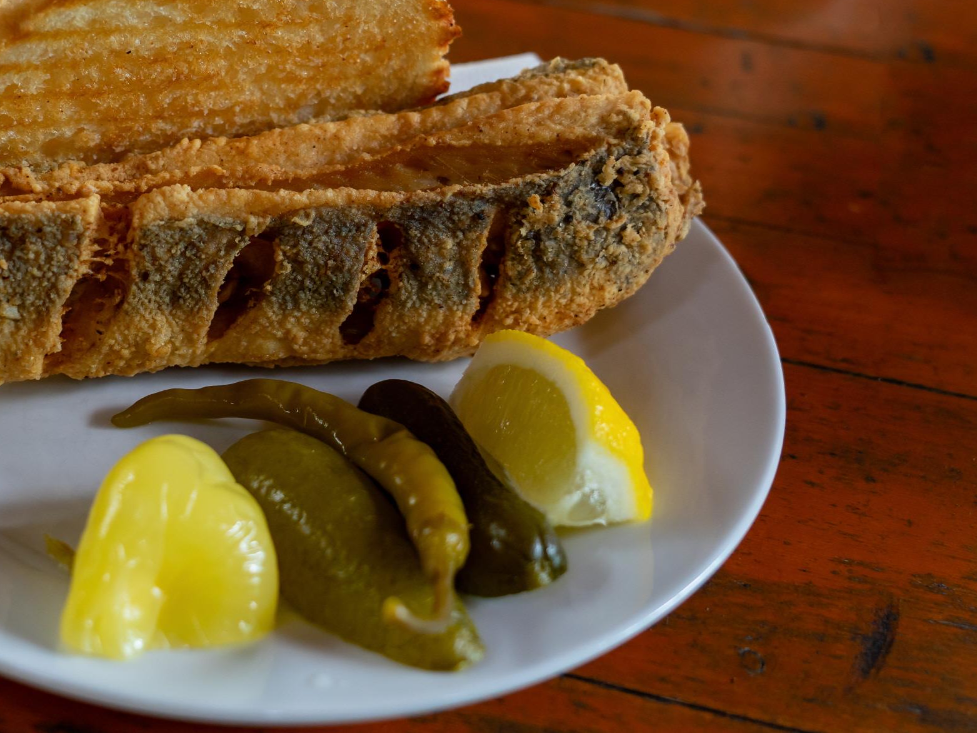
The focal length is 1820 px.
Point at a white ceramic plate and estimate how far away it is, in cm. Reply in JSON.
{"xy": [50, 454], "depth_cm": 43.2}
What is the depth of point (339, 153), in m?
0.466
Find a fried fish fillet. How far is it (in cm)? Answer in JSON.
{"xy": [190, 259], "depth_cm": 43.9}
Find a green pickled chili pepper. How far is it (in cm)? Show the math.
Pixel: (364, 451)
Opposite edges: (163, 391), (469, 541)
Size in the image = √((469 − 163)² + (541 − 391)²) = 341 px
Real size ≈ 7.8 cm
Distance = focal length × real size ÷ size in the image = 1820 × 7.8 ÷ 341 = 41.6 cm
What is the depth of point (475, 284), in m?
0.452
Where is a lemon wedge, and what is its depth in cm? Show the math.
Pixel: (554, 430)
Opposite edges: (478, 349), (639, 520)
Size in the image = √((639 − 478)² + (520 − 349)²) = 235 px
Real size ≈ 5.3 cm
Distance = focal length × real size ÷ size in the image = 1820 × 5.3 ÷ 235 = 41.0 cm
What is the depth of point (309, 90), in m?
0.486
